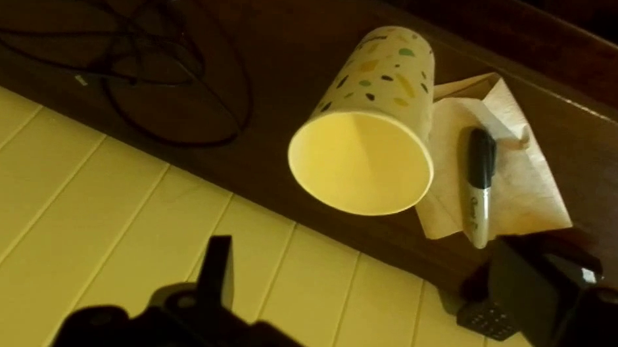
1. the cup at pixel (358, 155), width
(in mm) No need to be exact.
76 millimetres.
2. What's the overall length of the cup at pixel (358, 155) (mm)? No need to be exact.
121 millimetres.
